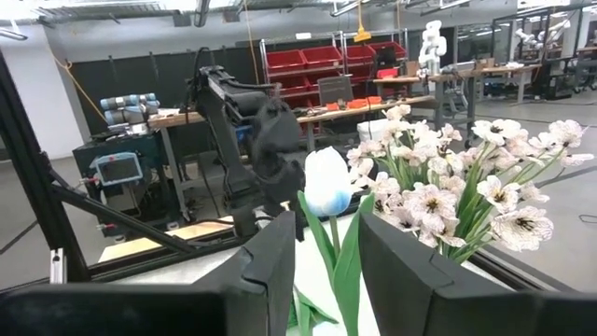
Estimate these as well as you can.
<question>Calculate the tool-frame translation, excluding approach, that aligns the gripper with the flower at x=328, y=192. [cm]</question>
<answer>0.8 to the right, then 2.8 down</answer>
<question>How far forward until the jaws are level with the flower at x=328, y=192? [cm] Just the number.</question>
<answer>8.3</answer>
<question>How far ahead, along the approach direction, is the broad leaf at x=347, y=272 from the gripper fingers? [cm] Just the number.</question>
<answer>6.2</answer>
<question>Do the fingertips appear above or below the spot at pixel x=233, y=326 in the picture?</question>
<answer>above</answer>
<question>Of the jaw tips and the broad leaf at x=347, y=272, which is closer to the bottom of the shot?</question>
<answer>the broad leaf at x=347, y=272</answer>
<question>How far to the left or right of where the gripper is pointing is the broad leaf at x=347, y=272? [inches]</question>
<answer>0.8 to the right</answer>
